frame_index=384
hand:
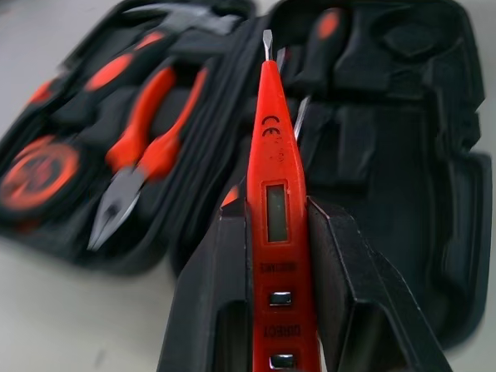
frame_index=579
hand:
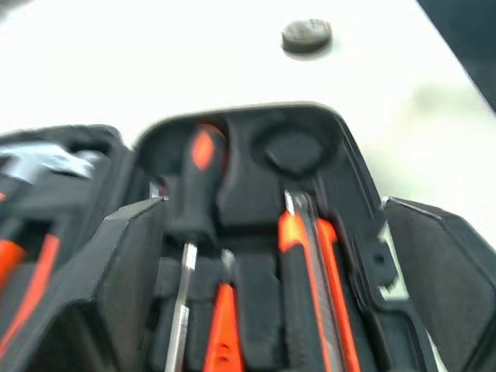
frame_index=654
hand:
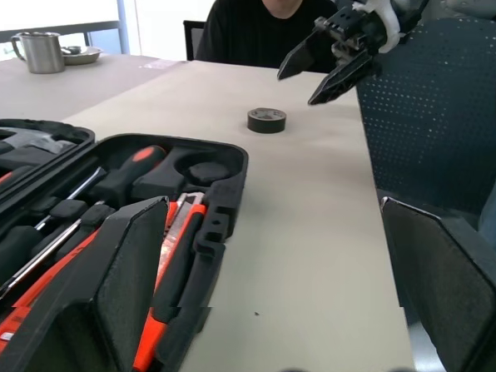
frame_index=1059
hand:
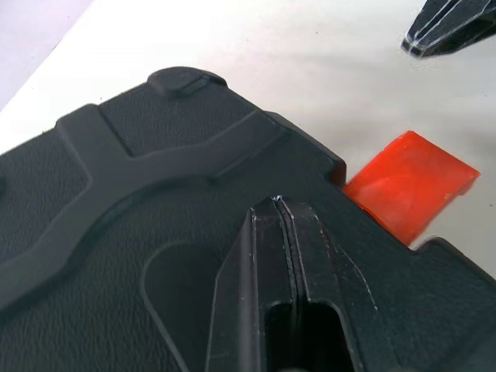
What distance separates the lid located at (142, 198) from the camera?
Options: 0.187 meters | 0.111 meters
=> 0.111 meters
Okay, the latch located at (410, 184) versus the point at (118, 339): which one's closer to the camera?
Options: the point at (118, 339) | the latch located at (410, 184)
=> the point at (118, 339)
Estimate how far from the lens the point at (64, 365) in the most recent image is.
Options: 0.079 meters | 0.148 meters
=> 0.079 meters
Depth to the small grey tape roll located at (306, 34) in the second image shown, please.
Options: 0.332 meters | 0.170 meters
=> 0.332 meters
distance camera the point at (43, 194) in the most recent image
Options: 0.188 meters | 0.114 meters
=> 0.114 meters
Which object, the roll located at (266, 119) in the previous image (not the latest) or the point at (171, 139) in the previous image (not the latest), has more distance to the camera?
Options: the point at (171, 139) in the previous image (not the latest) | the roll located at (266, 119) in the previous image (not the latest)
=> the roll located at (266, 119) in the previous image (not the latest)
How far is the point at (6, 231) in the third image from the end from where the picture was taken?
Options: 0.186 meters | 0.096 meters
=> 0.186 meters
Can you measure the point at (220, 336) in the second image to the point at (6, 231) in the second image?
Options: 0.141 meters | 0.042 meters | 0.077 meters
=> 0.141 meters
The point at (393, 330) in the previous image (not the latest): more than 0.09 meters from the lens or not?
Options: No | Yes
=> Yes
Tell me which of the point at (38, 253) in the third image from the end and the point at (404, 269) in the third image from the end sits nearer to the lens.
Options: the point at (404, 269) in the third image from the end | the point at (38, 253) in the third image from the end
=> the point at (404, 269) in the third image from the end
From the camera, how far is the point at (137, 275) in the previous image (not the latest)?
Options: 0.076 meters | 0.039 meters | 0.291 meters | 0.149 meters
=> 0.076 meters
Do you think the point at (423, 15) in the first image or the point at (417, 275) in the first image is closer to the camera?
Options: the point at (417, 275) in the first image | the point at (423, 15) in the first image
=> the point at (417, 275) in the first image
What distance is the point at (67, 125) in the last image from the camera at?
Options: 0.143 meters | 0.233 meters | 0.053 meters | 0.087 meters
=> 0.143 meters
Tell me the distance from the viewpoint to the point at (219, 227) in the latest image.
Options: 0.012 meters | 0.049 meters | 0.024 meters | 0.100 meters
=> 0.100 meters
